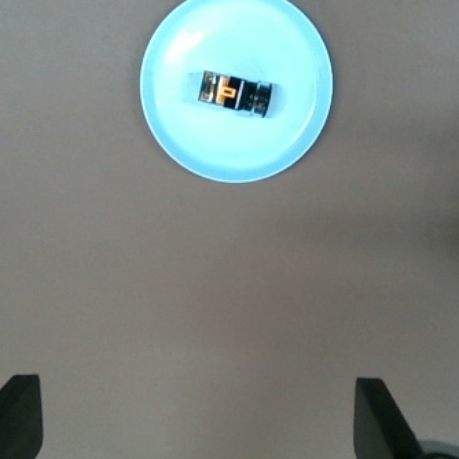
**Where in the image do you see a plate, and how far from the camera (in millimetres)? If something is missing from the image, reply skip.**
<186, 138>, 541mm

